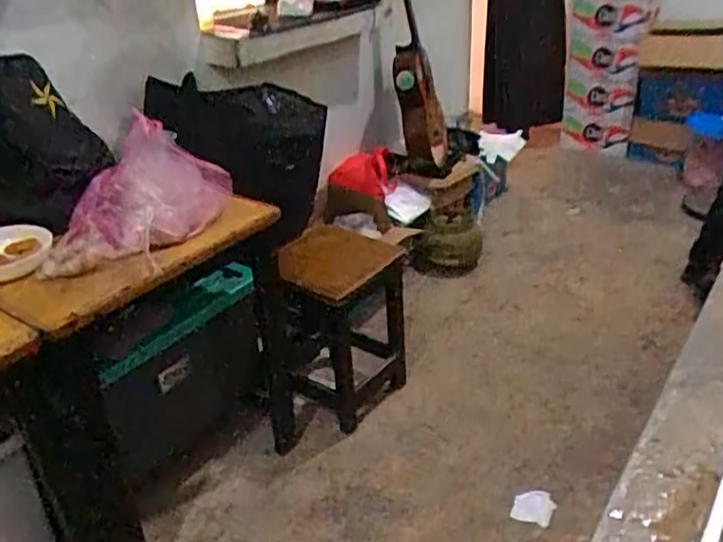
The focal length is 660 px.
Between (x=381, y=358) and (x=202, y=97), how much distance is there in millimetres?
888

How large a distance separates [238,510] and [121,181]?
828 mm

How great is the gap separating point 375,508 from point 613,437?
2.325 ft

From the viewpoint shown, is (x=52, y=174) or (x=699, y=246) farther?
(x=699, y=246)

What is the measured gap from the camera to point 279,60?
5.569 feet

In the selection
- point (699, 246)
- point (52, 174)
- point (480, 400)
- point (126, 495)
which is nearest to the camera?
point (52, 174)

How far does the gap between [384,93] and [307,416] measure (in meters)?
1.061

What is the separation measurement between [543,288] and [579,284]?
219mm

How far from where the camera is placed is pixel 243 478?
175.5cm

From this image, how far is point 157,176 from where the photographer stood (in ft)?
4.322

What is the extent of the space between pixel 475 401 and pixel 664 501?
1324mm

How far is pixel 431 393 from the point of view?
199.7 centimetres

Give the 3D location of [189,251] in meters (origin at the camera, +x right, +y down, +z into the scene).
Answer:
(-0.358, -0.041, 1.393)

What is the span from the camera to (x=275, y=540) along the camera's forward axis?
157.5 centimetres

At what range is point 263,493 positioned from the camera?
5.548 feet

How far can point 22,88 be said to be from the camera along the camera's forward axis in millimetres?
1316

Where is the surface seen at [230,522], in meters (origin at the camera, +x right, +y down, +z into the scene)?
(-0.312, 0.602, 1.592)

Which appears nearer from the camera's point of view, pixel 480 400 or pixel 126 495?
pixel 126 495

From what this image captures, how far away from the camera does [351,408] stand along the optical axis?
186.3cm

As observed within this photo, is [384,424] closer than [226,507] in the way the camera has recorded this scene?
No

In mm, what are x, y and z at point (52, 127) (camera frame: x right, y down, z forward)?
(-616, -286, 1343)

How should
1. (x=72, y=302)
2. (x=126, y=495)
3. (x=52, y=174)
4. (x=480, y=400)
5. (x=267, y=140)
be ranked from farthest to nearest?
(x=480, y=400) > (x=267, y=140) > (x=126, y=495) > (x=52, y=174) > (x=72, y=302)

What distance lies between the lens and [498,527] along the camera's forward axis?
1.596 meters
